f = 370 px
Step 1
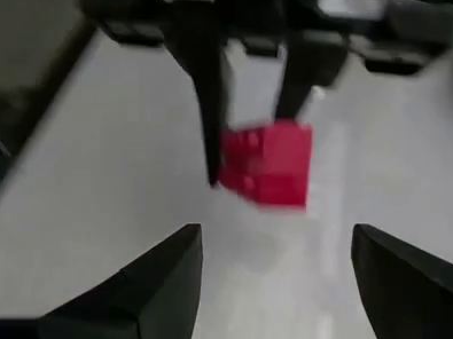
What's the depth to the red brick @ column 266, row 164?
About 5.9 inches
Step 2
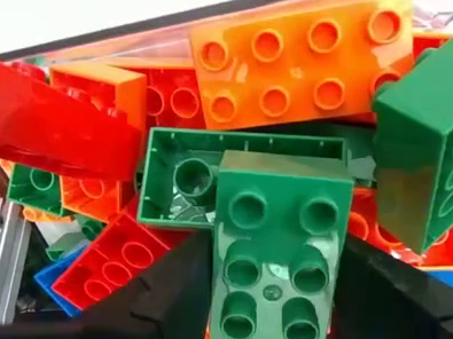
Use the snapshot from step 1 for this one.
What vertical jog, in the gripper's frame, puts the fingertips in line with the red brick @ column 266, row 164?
0.4 inches up
